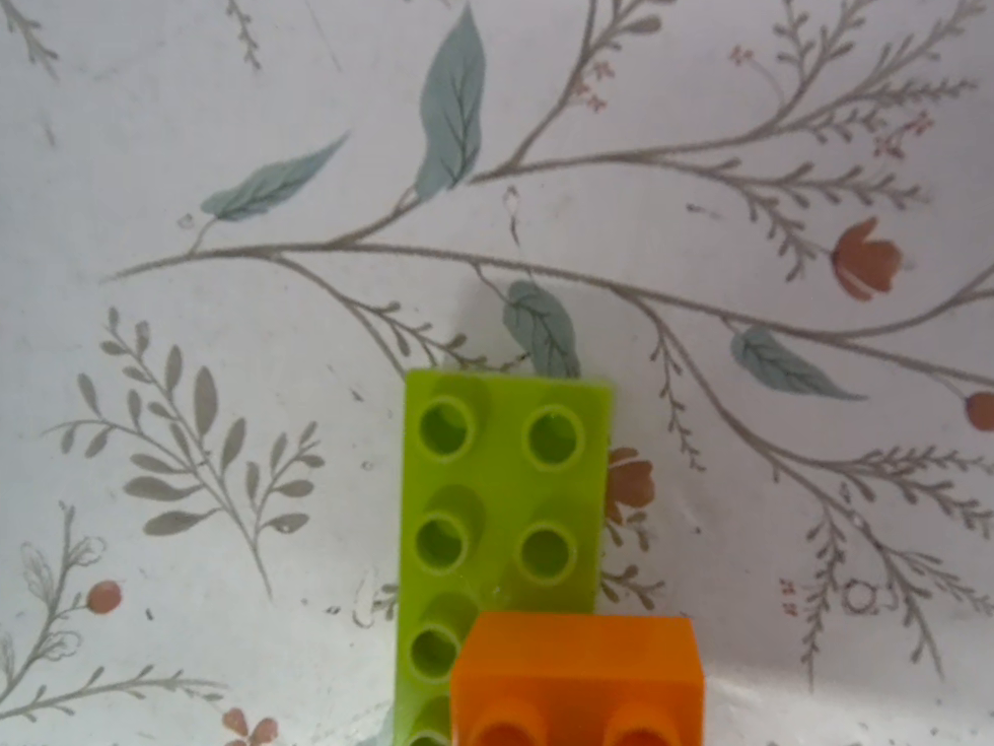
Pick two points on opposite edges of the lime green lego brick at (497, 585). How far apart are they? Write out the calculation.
Real span ~ 3.0 cm
Opposite edges: (399, 580), (597, 592)
Apparent span = sqrt((597 - 399)**2 + (592 - 580)**2) = 198 px
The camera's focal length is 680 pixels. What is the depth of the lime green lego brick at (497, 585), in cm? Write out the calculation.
Distance from the camera = focal length * real span / apparent span = 680 * 3.0 / 198 = 10.3 cm
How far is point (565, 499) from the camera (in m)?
0.10
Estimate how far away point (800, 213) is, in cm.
11.4
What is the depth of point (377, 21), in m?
0.12
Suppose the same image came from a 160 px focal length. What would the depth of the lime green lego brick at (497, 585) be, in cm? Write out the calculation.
Distance from the camera = focal length * real span / apparent span = 160 * 3.0 / 198 = 2.4 cm
